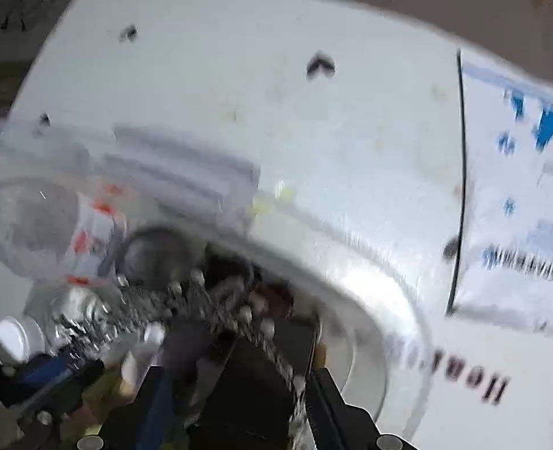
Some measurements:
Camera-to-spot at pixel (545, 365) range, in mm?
262 mm

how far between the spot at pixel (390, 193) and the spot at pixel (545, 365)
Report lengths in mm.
239 mm

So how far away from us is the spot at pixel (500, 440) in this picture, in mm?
255 mm

